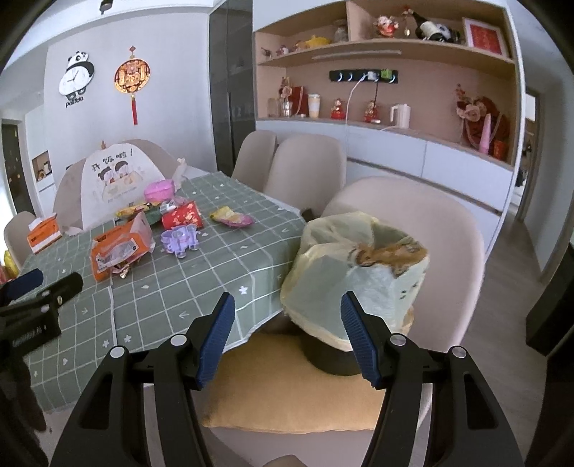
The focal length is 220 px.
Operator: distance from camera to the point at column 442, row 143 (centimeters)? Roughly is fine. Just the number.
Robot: 70
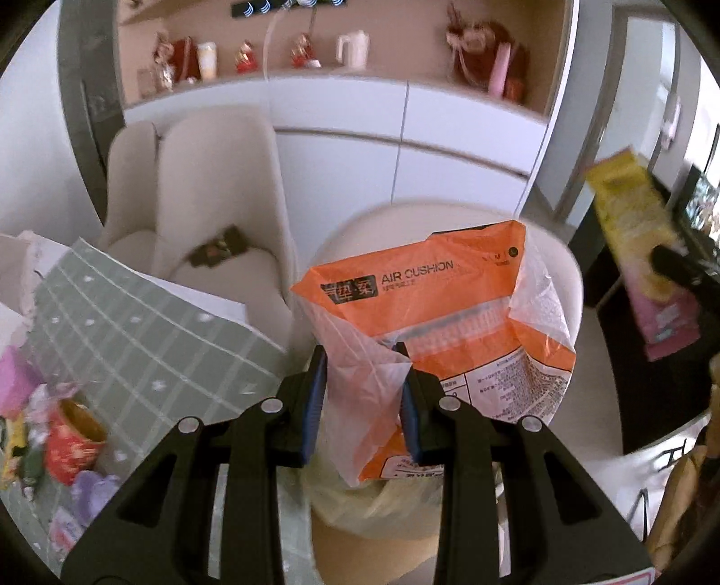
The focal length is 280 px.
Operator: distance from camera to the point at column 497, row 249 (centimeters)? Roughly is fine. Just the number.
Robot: 14
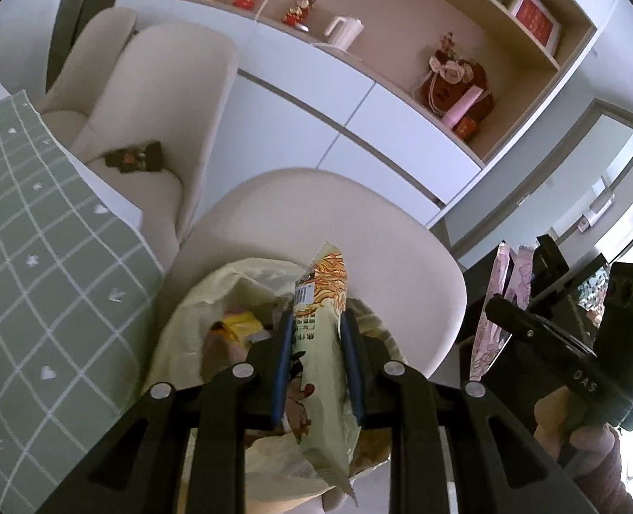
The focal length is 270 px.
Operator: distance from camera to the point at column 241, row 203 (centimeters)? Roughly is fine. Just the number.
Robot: 24
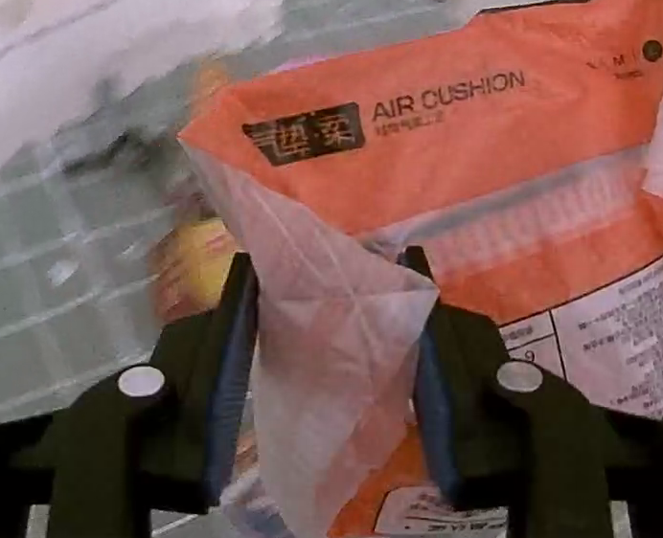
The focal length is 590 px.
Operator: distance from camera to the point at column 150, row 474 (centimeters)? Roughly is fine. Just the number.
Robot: 7
